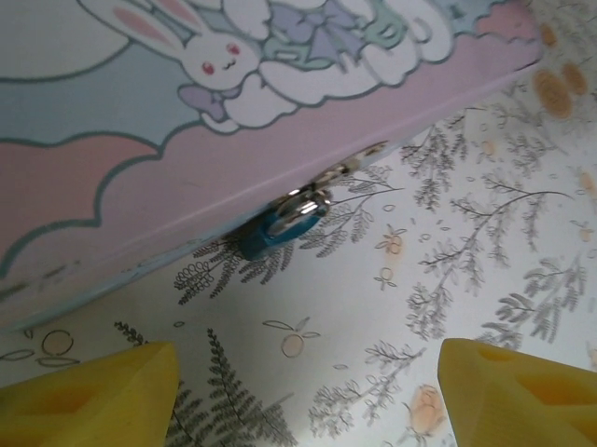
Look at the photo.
- the tin at (140, 186) vs the flowered desk at (485, 233), which is further away
- the flowered desk
- what is distance of the padlock at (280, 223) to the camera
No need to be exact.
- 104mm
- With the point at (32, 102) as zero, what's the depth of the point at (412, 197)? No need to be exact.
- 127mm
- hey which is further back, the point at (174, 363) or the point at (55, 386)
- the point at (174, 363)
- Camera distance of the point at (351, 154)? No need to be exact.
- 73mm
